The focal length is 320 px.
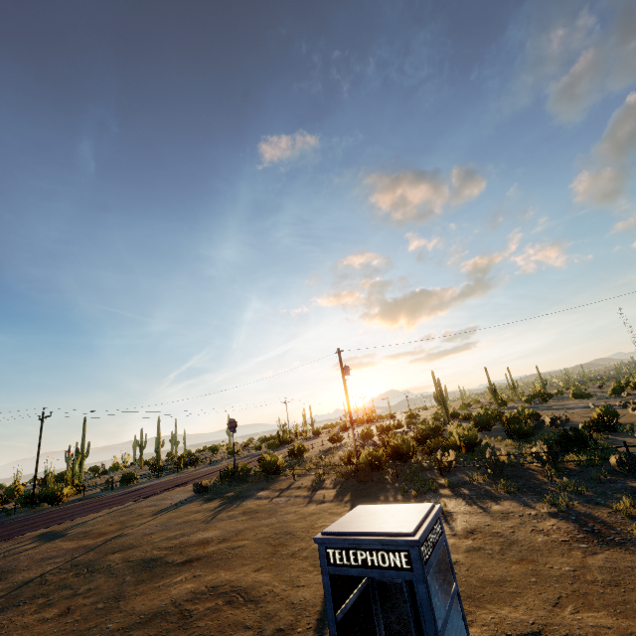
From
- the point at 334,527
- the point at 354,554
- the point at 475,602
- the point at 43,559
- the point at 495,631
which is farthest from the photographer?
the point at 43,559

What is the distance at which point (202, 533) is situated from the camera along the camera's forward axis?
42.8 ft

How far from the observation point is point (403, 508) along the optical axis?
136 inches

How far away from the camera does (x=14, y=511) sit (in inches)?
1021

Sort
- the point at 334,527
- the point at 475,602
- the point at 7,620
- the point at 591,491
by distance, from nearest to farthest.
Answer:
the point at 334,527
the point at 475,602
the point at 7,620
the point at 591,491

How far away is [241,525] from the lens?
1340cm

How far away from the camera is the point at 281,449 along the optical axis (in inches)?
1959

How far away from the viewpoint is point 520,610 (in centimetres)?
578

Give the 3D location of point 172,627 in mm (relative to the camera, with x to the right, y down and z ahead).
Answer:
(-3172, 6746, 6930)

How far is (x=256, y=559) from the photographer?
976 cm

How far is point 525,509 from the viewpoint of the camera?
10539mm

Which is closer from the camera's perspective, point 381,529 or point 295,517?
point 381,529

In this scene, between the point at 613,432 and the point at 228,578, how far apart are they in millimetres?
25703

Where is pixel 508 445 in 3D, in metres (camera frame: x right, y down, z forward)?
(13.52, 9.07, 22.59)

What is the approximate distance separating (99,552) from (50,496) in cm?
2075

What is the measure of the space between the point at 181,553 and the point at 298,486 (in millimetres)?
9418

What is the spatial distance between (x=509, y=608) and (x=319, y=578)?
14.0ft

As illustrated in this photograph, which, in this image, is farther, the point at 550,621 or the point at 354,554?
the point at 550,621

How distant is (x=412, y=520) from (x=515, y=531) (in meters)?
8.68

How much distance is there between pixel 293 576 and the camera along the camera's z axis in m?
8.32

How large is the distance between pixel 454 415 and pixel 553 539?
51686 millimetres

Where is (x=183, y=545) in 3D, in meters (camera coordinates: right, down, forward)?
(-5.03, 8.49, 11.88)
